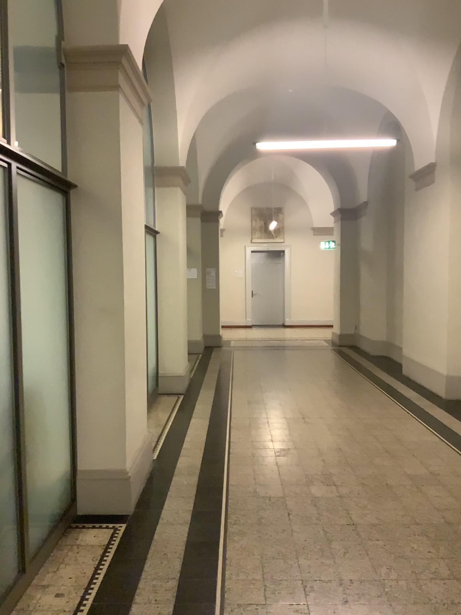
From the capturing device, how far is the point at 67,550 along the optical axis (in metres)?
2.93

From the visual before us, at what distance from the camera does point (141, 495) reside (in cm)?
365

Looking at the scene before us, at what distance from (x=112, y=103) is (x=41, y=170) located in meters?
0.91

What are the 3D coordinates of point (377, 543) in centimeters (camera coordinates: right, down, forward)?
(86, 141, 298)

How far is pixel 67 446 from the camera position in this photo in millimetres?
3449

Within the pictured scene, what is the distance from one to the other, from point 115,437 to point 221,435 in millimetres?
1707

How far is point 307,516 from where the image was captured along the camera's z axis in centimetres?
330

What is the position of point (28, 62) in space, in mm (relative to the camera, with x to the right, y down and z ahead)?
(-1273, -1511, 3250)

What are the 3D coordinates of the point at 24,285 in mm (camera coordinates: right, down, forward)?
(-1069, -77, 2664)

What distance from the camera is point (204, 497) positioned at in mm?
3609

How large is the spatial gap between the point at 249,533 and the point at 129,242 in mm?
2057

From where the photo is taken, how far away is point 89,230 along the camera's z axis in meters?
3.38

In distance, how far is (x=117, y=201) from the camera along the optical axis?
11.5ft

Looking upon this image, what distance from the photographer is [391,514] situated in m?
3.33

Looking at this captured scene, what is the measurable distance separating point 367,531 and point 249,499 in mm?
829

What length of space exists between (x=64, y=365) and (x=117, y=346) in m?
0.38

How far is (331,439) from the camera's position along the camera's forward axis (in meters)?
4.77

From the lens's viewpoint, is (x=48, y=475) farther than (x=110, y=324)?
No

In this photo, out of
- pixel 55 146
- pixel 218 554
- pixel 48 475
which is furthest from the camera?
pixel 55 146

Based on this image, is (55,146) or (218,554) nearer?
(218,554)

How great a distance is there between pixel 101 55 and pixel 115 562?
120 inches

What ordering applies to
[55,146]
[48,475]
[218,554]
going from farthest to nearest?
[55,146] > [48,475] > [218,554]
